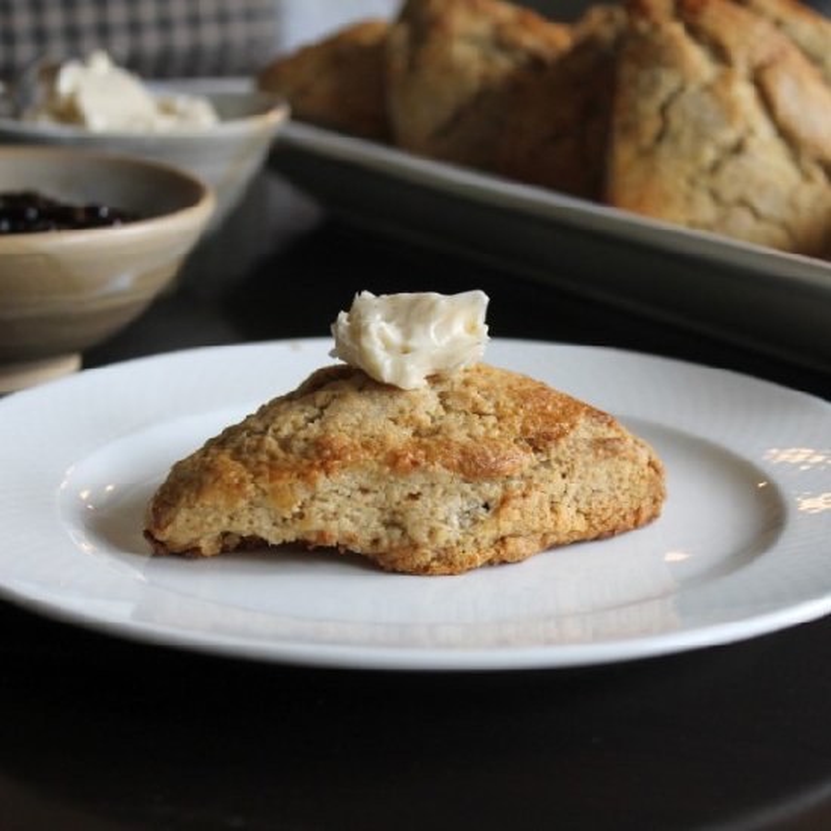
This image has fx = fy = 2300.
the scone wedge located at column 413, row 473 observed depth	0.474m
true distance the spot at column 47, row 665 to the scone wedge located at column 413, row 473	0.084m
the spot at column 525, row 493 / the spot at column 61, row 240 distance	0.159m
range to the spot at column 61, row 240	0.576m
